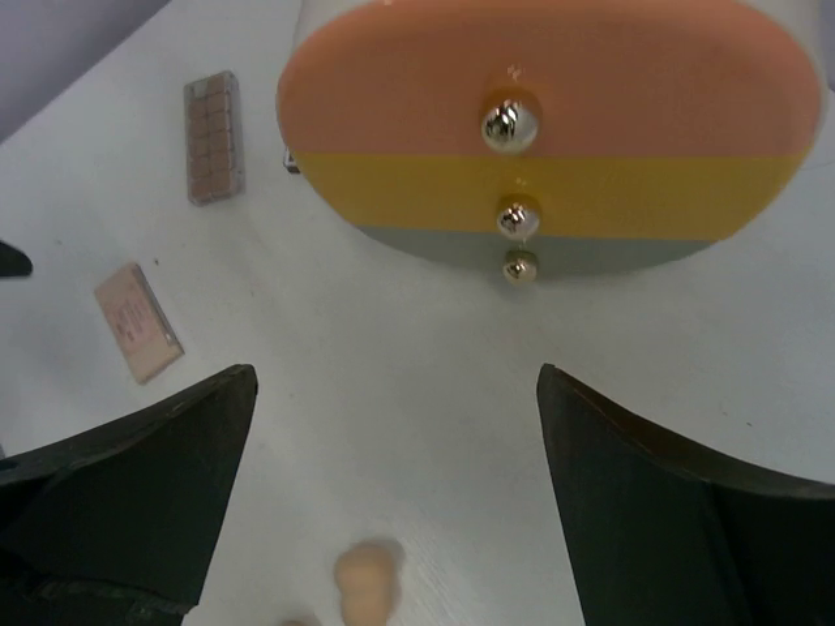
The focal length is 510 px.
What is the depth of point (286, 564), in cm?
37.1
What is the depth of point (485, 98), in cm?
18.5
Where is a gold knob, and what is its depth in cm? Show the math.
Pixel: (510, 124)
Edge pixels: (490, 147), (528, 109)
Size in the image = sqrt((528 - 490)^2 + (147 - 109)^2) = 54 px
Real size: about 1.8 cm
Depth = focal length * real size / size in the image = 510 * 1.8 / 54 = 17.0 cm
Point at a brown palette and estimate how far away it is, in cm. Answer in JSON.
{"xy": [213, 137], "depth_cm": 46.5}
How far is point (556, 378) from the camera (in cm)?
13.3
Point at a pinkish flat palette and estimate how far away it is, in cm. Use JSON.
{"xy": [137, 322], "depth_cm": 43.9}
